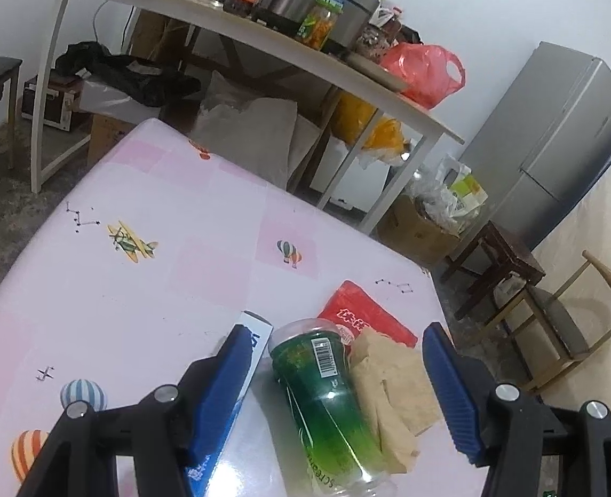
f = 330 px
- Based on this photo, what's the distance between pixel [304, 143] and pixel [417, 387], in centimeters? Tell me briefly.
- A string stretched from pixel [304, 143] to pixel [417, 387] would measure 117.5 centimeters.
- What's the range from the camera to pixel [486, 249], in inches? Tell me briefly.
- The estimated depth of pixel [486, 249] from the camera is 56.0 inches.
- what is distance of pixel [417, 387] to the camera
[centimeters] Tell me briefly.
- Pixel [417, 387] is at a depth of 31.9 centimeters.
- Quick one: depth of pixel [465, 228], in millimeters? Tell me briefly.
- Looking through the camera, pixel [465, 228] is about 1700 millimeters away.
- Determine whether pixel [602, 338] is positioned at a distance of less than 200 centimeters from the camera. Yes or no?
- Yes
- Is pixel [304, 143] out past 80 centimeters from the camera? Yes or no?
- Yes
